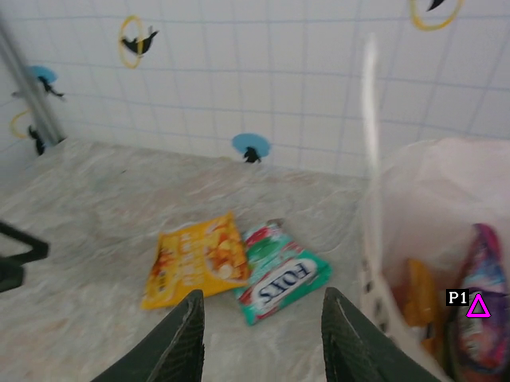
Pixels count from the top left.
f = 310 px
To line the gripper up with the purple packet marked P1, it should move 15.4 cm to the right and 9.7 cm down.
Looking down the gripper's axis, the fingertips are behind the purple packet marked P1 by 9.4 cm.
